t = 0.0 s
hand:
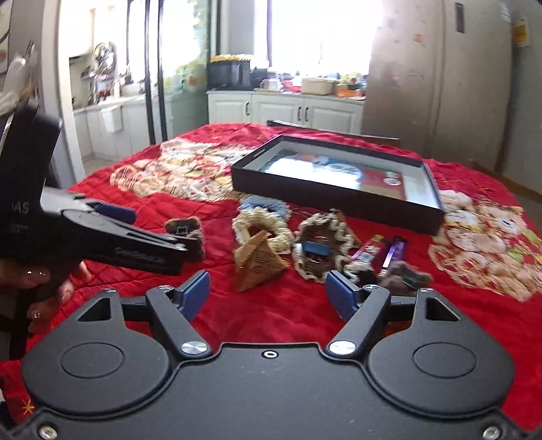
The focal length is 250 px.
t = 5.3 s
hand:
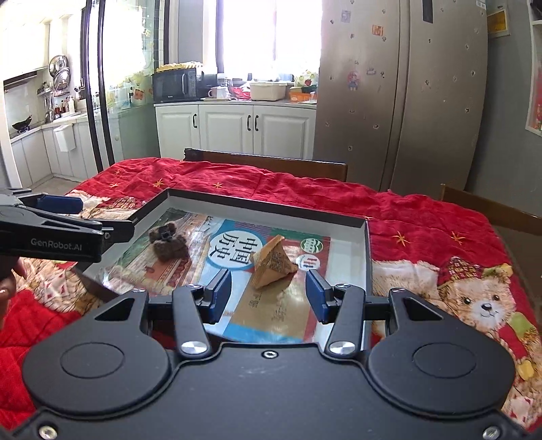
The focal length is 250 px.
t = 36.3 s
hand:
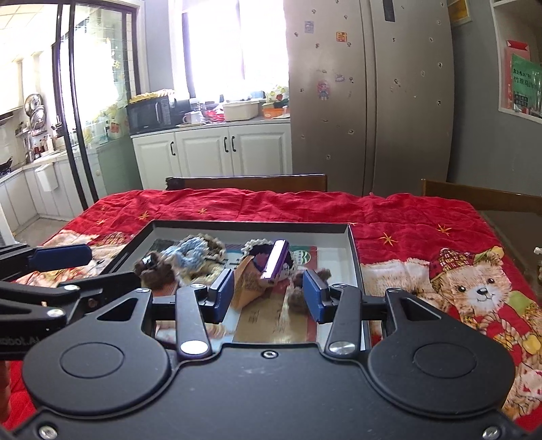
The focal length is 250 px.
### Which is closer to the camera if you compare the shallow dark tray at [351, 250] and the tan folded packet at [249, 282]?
tan folded packet

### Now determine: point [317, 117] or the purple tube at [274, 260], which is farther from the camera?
point [317, 117]

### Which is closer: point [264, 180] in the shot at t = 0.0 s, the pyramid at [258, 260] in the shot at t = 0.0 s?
pyramid at [258, 260] in the shot at t = 0.0 s

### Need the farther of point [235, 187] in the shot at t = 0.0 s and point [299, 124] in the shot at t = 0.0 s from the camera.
point [299, 124] in the shot at t = 0.0 s

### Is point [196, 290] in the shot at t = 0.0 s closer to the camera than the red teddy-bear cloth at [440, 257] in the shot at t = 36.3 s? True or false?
true

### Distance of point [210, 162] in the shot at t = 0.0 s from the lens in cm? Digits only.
50.6

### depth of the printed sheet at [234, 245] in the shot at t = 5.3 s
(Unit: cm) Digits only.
33.4

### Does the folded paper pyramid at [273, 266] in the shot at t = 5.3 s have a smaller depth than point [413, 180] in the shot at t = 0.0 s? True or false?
true

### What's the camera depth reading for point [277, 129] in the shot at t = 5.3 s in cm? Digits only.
168.8

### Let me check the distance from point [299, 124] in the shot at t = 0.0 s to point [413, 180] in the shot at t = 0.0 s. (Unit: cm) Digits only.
159.1

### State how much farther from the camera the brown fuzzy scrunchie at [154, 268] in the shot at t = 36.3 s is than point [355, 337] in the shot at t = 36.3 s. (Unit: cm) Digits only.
23.8

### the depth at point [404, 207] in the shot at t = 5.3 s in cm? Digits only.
43.5

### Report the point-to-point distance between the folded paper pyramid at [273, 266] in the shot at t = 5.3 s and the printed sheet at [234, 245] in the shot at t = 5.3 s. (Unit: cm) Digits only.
8.4

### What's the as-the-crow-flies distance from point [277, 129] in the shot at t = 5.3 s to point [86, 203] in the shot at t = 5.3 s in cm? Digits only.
144.4

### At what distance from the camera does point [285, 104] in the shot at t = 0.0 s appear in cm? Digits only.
186.0

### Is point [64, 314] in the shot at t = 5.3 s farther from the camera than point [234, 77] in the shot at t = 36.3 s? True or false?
false

